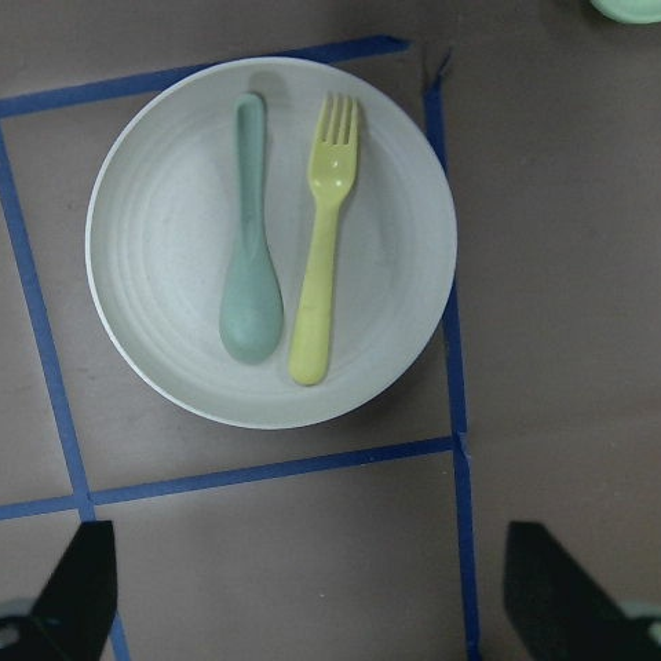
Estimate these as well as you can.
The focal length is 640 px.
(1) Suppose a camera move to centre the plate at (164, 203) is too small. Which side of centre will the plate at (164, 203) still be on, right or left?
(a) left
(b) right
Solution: a
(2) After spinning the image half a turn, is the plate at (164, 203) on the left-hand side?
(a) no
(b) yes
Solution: a
